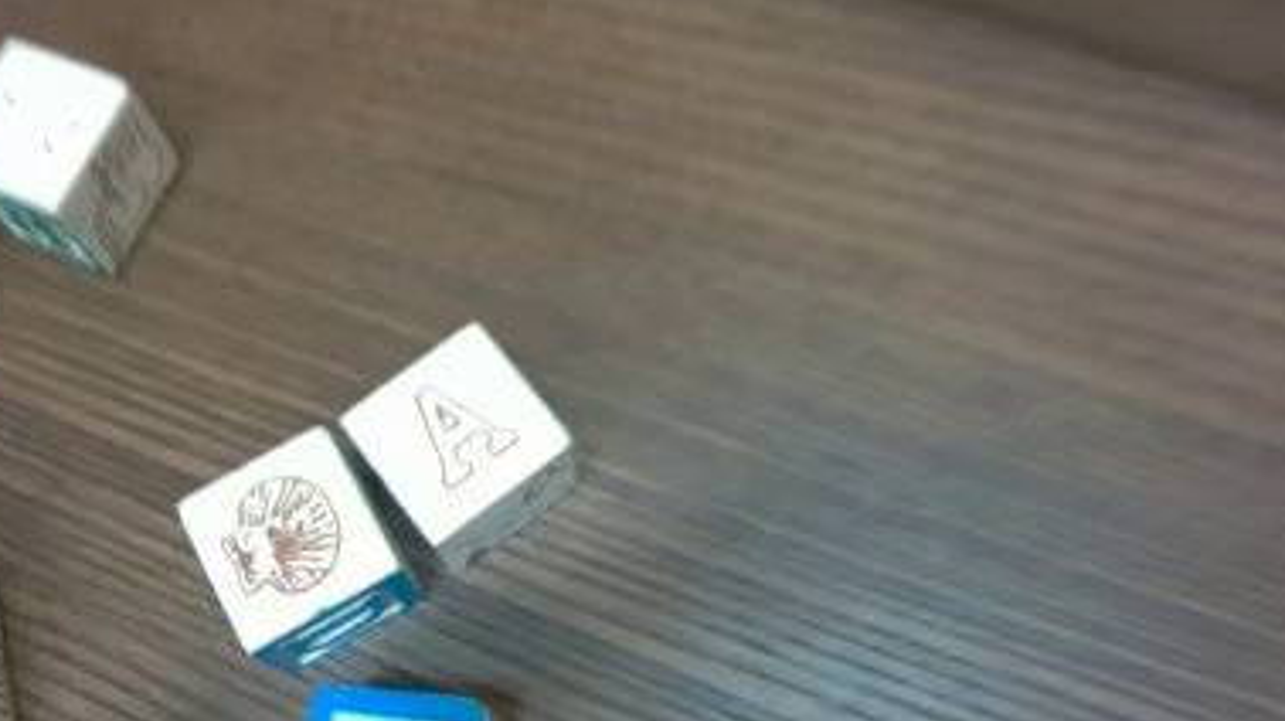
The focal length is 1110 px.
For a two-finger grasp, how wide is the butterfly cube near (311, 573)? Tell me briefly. 3.0 cm or so.
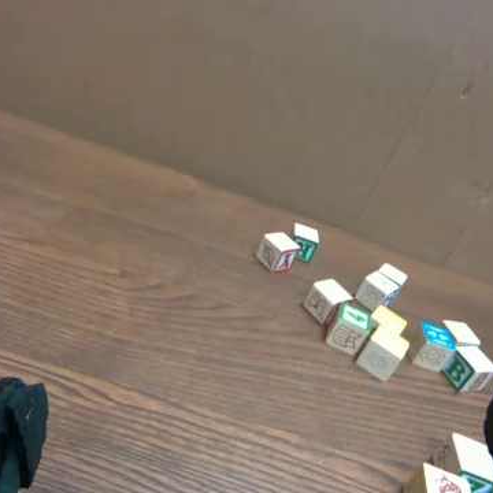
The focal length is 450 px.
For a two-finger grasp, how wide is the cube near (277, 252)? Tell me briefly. 4.0 cm or so.
